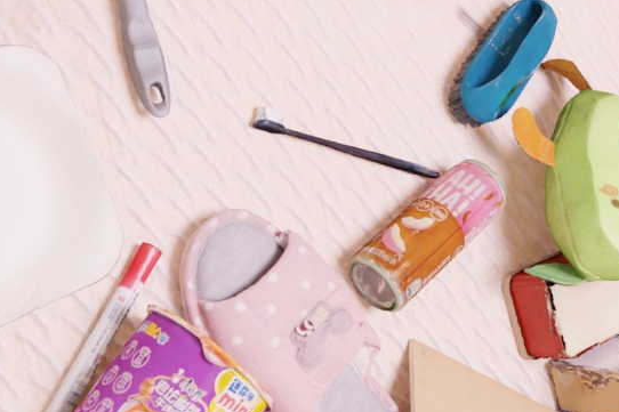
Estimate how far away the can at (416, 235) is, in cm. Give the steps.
Edges: (361, 297), (493, 172)
Physical span ~ 15.0 cm
Span in pixels = sqrt((493 - 361)**2 + (297 - 172)**2) = 182 px
Focal length ~ 1050 px
Distance = focal length * physical span / span in pixels = 1050 * 15.0 / 182 = 86.5 cm
